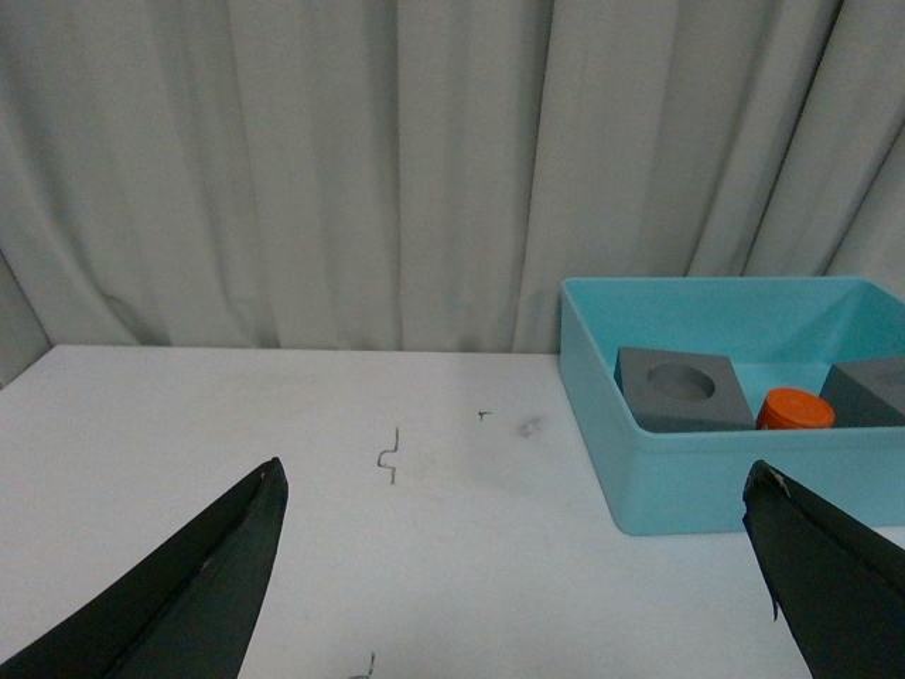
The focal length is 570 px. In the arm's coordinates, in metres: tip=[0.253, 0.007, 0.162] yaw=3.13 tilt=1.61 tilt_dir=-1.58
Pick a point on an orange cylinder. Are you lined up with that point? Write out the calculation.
Orange cylinder: at (789, 409)
Where the gripper would land, going straight down: below the image
Offset right in the image ≈ 0.238 m
Offset up in the image ≈ 0.256 m
Image right, in the arm's axes = (cos(yaw), sin(yaw)) = (cos(3.13), sin(3.13)) = (-1.000, 0.012)
Image up, in the arm's axes = (-sin(yaw), cos(yaw)) = (-0.012, -1.000)
Move = offset right × image right + offset up × image up = 0.238 × (-1.000, 0.012) + 0.256 × (-0.012, -1.000) = (-0.241, -0.253) m
Goal = tip + move = (0.253, 0.007) + (-0.241, -0.253) = (0.012, -0.246) m
Distance to move = √((-0.241)² + (-0.253)²) = 0.349 m
Lined up (within 0.02 m)? 0.349 ≥ 0.02, so no
